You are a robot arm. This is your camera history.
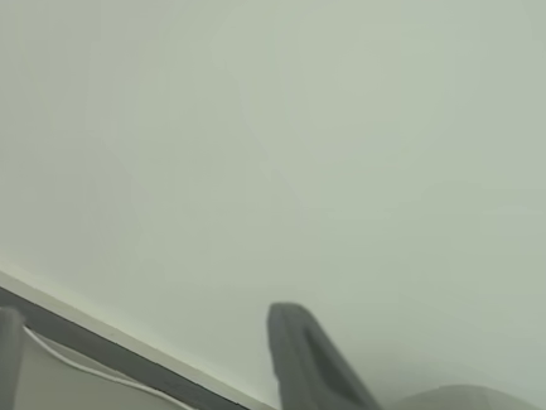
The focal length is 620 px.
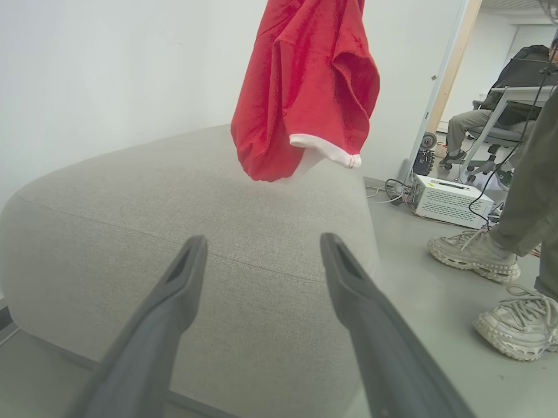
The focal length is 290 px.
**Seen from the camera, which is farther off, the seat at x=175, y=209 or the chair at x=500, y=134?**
the chair

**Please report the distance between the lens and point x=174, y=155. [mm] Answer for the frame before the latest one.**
approximately 705 mm

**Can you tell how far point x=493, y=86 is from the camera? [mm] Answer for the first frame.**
approximately 711 mm

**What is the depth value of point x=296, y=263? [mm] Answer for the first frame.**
approximately 797 mm

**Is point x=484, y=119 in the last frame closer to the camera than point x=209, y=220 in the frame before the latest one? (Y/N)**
N

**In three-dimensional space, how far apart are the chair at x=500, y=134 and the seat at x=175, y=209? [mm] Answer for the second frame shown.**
approximately 2423 mm

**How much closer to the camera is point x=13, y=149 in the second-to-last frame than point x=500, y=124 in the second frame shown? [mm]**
1308 mm

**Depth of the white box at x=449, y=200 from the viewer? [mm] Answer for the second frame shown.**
approximately 1317 mm

